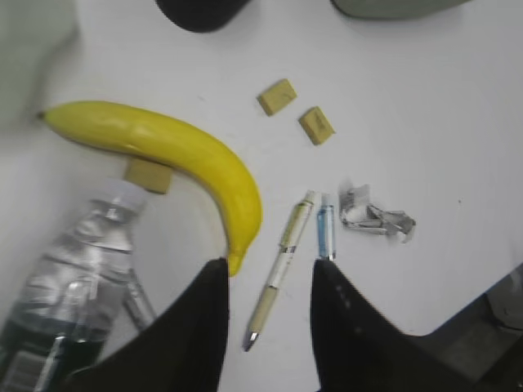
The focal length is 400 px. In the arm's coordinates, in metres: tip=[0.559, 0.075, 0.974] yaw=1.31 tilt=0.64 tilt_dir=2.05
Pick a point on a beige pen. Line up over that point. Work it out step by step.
Beige pen: at (278, 269)
Going straight down, the gripper lands at: (134, 237)
Error right in the image ~ 0.123 m
Error up in the image ~ -0.033 m
Image right, in the arm's axes = (cos(yaw), sin(yaw)) = (cos(1.31), sin(1.31)) = (0.258, 0.966)
Image up, in the arm's axes = (-sin(yaw), cos(yaw)) = (-0.966, 0.258)
Move = error right * image right + error up * image up = 0.123 * (0.258, 0.966) + (-0.033) * (-0.966, 0.258) = (0.064, 0.110) m
Goal = tip + move = (0.559, 0.075) + (0.064, 0.110) = (0.623, 0.185) m
Distance to move = sqrt(0.064**2 + 0.110**2) = 0.127 m
Lined up before the move (within 0.02 m)? 0.127 >= 0.02, so no
